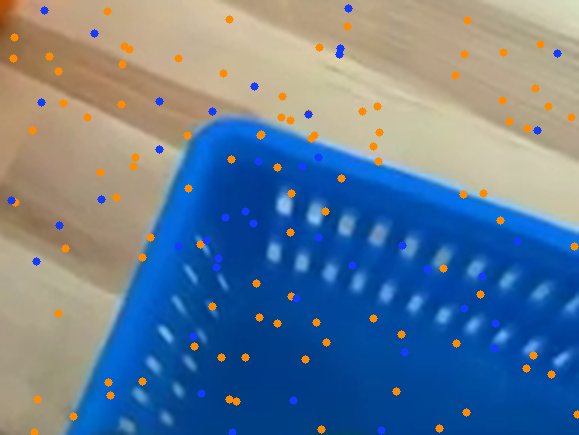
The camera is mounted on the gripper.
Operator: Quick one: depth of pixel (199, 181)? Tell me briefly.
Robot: About 7.6 inches.
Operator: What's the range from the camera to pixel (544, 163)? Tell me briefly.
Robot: Looks like 10.5 inches.
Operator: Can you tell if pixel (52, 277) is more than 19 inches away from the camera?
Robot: Nope
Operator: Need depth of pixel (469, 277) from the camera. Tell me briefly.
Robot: That's 8.5 inches.
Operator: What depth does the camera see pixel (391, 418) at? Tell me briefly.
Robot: 9.4 inches, roughly.
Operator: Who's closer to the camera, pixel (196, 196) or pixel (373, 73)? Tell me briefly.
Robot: Looks like pixel (196, 196).
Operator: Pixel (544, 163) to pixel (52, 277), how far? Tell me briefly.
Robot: About 5.2 inches.
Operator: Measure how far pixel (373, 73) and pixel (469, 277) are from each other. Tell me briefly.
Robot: It's about 3.1 inches.
